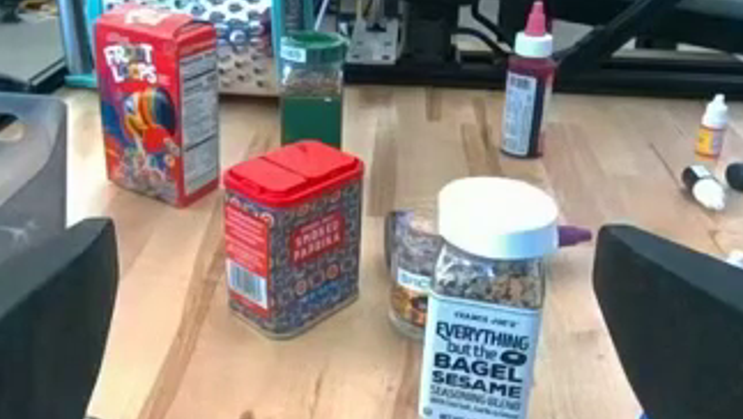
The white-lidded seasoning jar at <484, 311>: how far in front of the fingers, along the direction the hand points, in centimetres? 16.2
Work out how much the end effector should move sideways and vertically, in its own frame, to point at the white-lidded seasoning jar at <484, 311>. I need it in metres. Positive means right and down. (0.068, 0.120)
